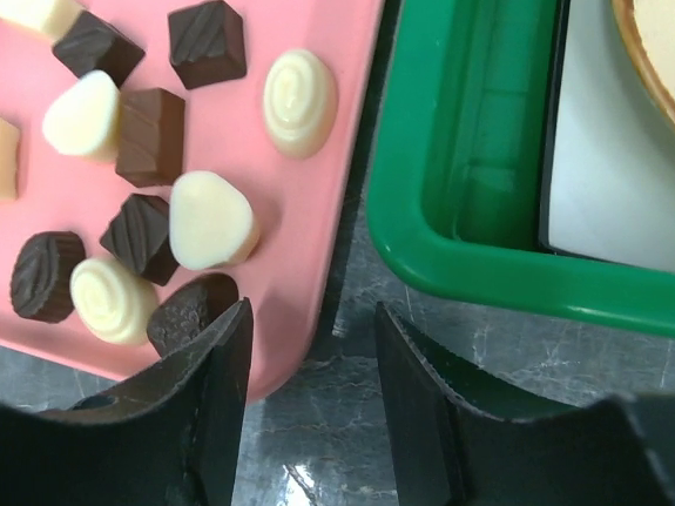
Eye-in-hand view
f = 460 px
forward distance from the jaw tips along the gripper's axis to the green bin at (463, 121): 2.0 inches
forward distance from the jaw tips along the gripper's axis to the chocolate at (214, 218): 1.0 inches
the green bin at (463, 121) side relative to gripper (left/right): right
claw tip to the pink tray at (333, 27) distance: 4.2 inches
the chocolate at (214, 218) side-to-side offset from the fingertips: 1.3 inches left
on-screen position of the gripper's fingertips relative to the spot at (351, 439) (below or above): above
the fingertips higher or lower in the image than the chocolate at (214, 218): lower
